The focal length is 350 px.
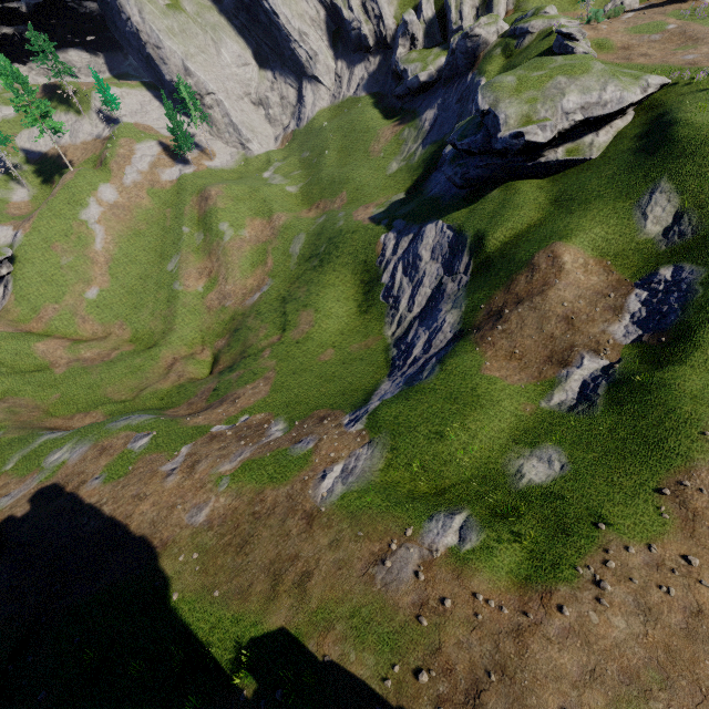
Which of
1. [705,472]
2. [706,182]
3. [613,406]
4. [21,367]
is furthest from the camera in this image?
[21,367]

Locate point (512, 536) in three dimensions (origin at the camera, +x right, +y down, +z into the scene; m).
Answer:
(6.47, 7.47, 14.53)

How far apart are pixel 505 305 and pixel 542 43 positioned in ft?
104

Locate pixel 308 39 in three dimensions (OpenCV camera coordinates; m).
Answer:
(-8.02, -54.96, 61.81)

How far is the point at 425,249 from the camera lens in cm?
3409

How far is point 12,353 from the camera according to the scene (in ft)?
136

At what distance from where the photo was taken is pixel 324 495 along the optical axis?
18.8 m

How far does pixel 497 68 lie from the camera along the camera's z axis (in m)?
39.8

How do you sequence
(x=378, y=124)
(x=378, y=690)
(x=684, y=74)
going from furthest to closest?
(x=378, y=124) → (x=684, y=74) → (x=378, y=690)

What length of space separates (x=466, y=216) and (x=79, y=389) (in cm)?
4389

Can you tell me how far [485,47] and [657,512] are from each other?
5276 cm

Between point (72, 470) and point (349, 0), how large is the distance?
77.0m

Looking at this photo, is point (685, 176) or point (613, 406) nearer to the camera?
point (613, 406)

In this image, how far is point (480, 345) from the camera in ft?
77.4

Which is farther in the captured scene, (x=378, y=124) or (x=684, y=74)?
(x=378, y=124)

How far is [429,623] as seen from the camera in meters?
12.9

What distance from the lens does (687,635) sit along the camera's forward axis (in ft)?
35.7

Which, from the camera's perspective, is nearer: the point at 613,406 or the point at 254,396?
the point at 613,406

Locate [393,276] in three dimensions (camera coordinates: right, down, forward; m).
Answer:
(4.05, -8.04, 36.50)

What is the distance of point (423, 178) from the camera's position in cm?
4538

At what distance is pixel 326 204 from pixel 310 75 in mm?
30909

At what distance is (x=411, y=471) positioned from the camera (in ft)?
63.2

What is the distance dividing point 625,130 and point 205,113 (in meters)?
60.3
